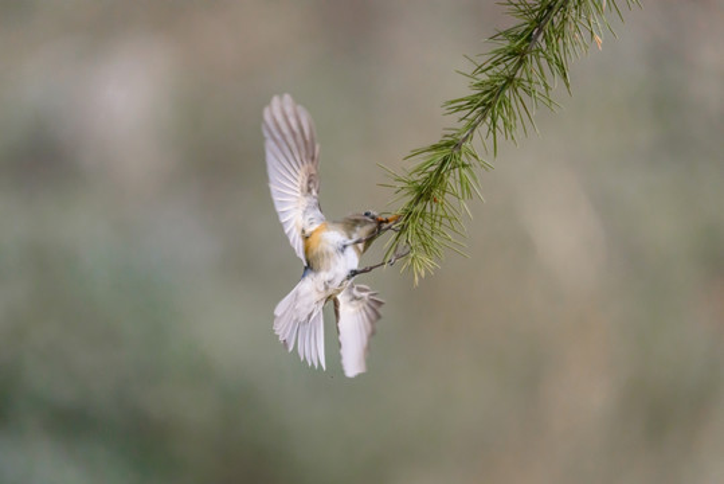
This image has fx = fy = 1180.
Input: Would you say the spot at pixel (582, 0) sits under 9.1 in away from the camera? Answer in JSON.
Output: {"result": false}
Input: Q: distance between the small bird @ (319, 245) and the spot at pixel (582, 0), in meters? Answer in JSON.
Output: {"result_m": 0.160}
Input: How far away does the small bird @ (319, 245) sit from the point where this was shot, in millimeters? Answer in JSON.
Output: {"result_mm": 545}
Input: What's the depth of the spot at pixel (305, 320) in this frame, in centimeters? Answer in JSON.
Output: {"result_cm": 55.0}
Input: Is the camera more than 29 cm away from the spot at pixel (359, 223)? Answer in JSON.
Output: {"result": true}
